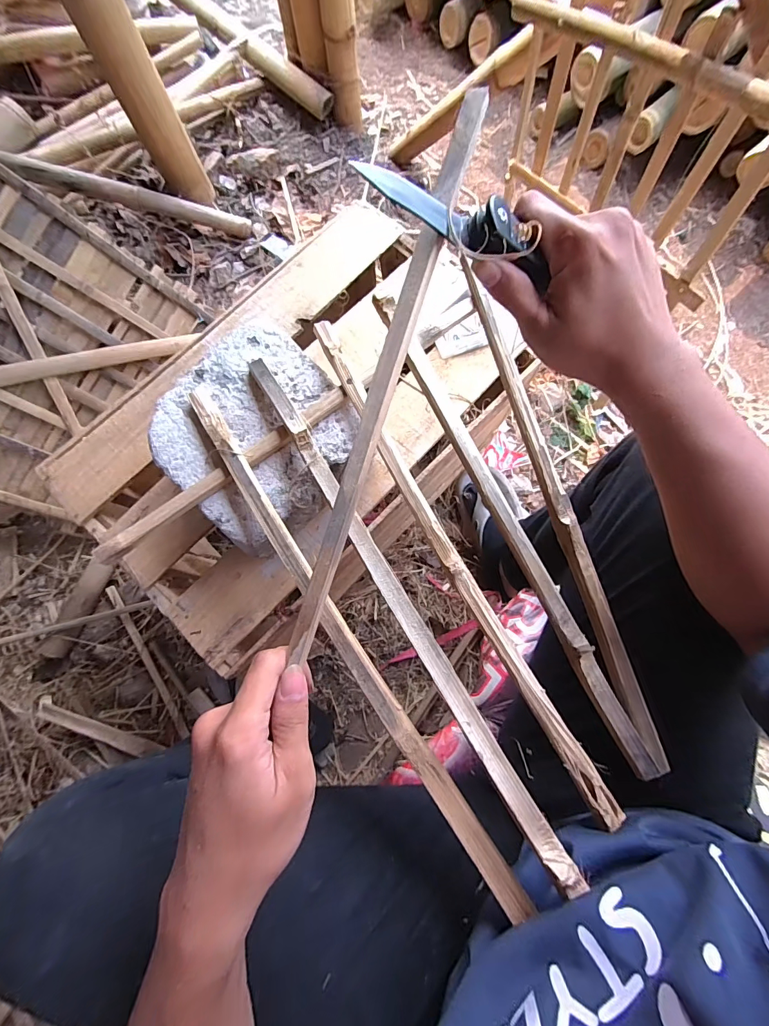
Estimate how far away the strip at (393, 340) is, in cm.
23.1
